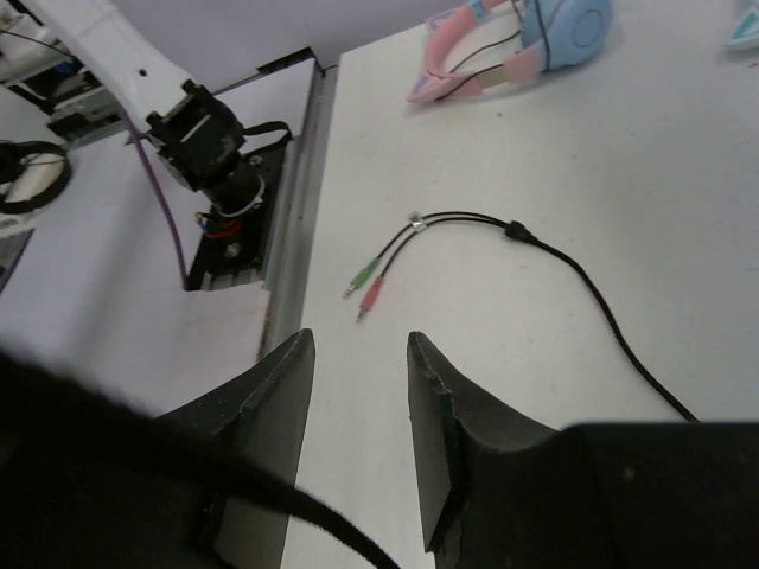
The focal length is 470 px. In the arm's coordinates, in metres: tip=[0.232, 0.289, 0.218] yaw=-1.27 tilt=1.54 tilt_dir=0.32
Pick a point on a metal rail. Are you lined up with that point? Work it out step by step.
Metal rail: at (298, 227)
Where the gripper would land if lowered straight down: (472, 493)
Gap right in the picture ≈ -0.168 m
Gap up in the picture ≈ 0.300 m
Picture right, in the arm's axes = (cos(yaw), sin(yaw)) = (cos(-1.27), sin(-1.27)) = (0.296, -0.955)
Picture up, in the arm's axes = (-sin(yaw), cos(yaw)) = (0.955, 0.296)
Move = gap right × picture right + gap up × picture up = -0.168 × (0.296, -0.955) + 0.300 × (0.955, 0.296) = (0.237, 0.249) m
New position = tip + move = (0.232, 0.289) + (0.237, 0.249) = (0.469, 0.538) m
Distance to move = √(0.237² + 0.249²) = 0.344 m
Lined up (within 0.02 m)? 0.344 ≥ 0.02, so no
